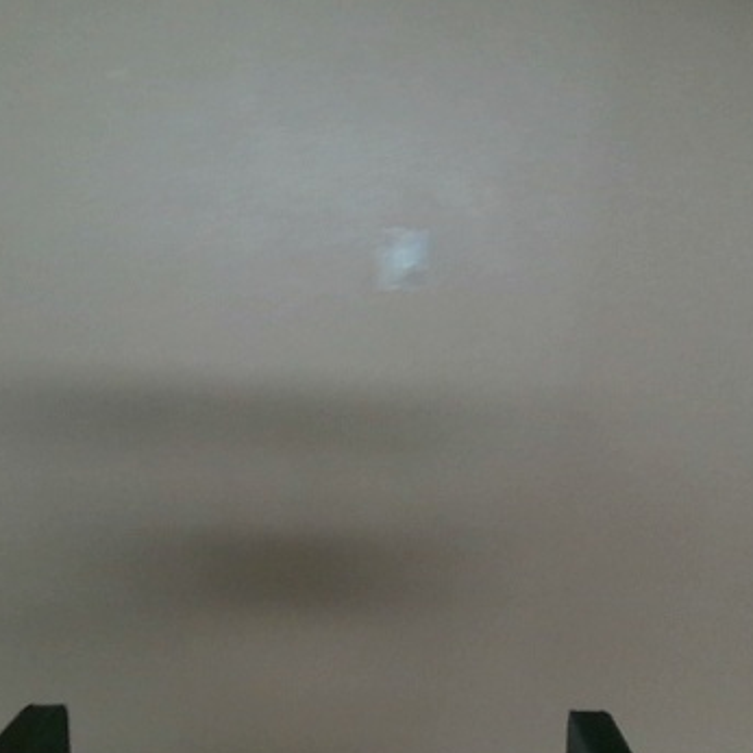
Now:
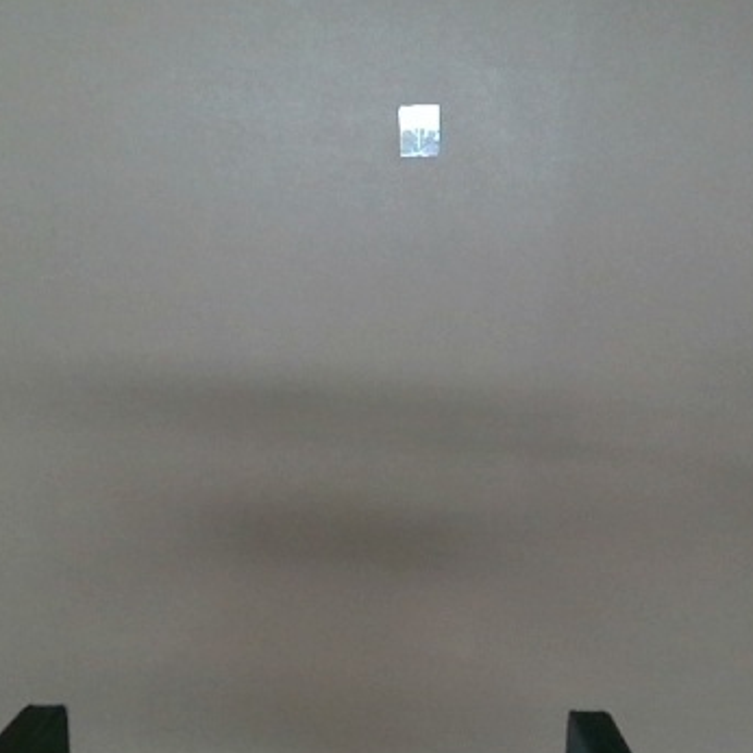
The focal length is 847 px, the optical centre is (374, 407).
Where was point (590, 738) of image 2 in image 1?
on the gripper
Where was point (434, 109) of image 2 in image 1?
[418, 235]
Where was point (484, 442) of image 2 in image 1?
[489, 622]
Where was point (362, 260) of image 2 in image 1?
[336, 414]
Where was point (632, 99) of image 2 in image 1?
[648, 216]
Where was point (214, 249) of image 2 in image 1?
[153, 408]
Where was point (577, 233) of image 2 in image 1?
[591, 373]
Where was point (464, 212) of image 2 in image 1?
[458, 353]
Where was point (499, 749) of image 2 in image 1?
out of view
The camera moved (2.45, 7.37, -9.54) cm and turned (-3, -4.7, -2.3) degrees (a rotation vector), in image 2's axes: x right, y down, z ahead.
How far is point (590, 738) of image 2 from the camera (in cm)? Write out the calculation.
Match in image 1: it moves with the camera, so can't triangulate
Estimated depth ≈ 13.7 cm
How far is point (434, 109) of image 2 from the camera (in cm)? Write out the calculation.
Match in image 1: (418, 235)
Lens distortion: small
Without the rotation = (418, 235) rotated by (3, 4.7, 2.3) degrees = (497, 190)
Parallax in y = 190 − 109 = 81 px
Pixels from centre = 190 − 407 = -217 px
Depth = (focal length × move down − pixels from centre × move ahead) / parallax = (847 × 7.37 − (-217) × (-9.54)) / 81 = (6242.39 − 2070.18) / 81 = 4172.21 / 81 = 51.5 cm
